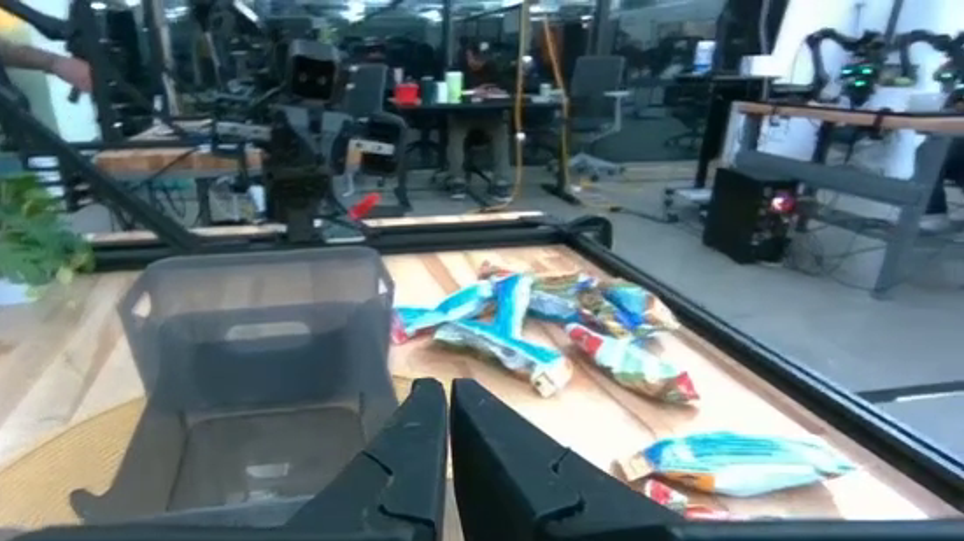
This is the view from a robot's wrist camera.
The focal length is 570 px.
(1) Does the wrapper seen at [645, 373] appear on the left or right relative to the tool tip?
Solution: Looks like right.
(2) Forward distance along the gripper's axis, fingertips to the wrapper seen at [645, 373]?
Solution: About 29 cm along the axis.
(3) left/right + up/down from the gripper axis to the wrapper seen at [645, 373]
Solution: Move 17 cm to the right and 14 cm down.
